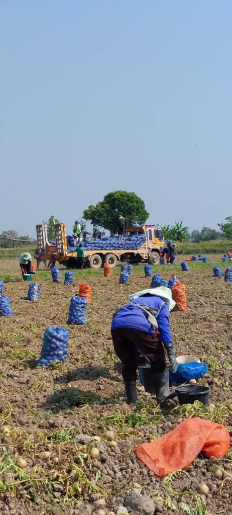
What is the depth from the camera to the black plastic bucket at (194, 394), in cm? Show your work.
Edge pixels: (174, 390), (210, 391)
Physical size parallel to the image plane ≈ 33.4 cm
Apparent size = √((210 - 174)² + (391 - 390)²) = 36 px
Focal length ≈ 540 px
Depth = focal length · physical size / apparent size = 540 · 33.4 / 36 = 501.0 cm
